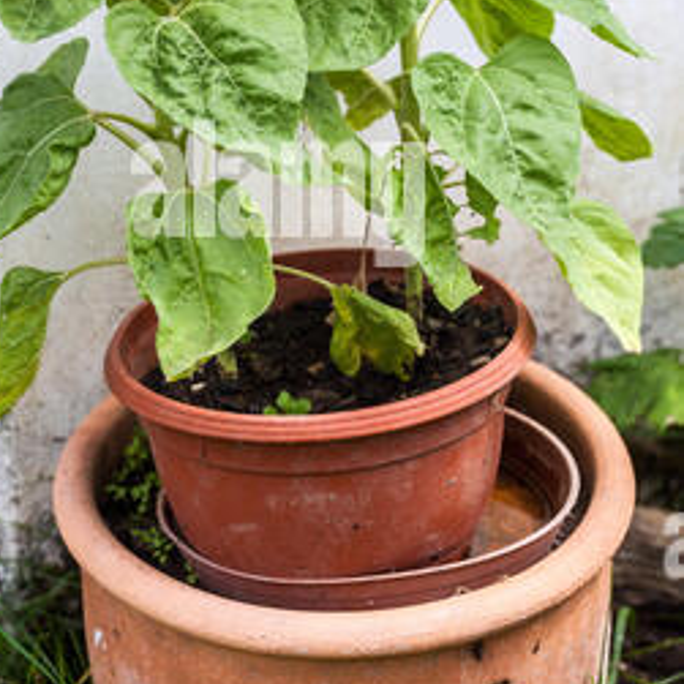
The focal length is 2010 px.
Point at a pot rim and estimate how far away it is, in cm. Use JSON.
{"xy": [350, 625], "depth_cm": 115.1}
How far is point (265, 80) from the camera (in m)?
1.083
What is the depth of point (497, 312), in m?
1.305
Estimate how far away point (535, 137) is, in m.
1.133
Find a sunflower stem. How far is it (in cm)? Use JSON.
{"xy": [410, 121], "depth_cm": 124.3}
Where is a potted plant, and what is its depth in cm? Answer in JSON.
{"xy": [271, 107], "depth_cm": 107.7}
